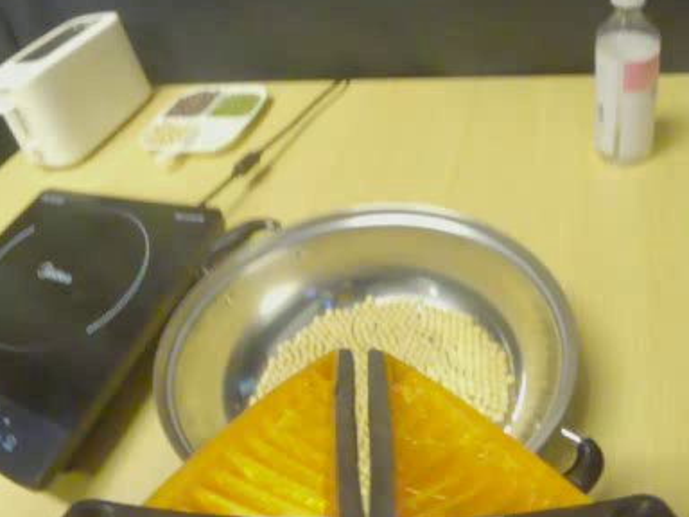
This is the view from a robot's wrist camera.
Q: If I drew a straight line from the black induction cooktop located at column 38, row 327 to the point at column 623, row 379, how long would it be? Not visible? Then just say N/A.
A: 45.7 cm
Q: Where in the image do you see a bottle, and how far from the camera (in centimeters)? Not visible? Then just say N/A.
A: column 628, row 70, 43.6 cm
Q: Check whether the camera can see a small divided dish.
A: yes
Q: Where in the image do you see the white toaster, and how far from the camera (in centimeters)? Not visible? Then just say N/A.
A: column 67, row 85, 65.5 cm
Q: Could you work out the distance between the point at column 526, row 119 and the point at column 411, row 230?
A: 28.2 cm
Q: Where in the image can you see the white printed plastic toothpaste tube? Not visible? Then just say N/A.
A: N/A
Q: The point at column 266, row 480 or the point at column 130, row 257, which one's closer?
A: the point at column 266, row 480
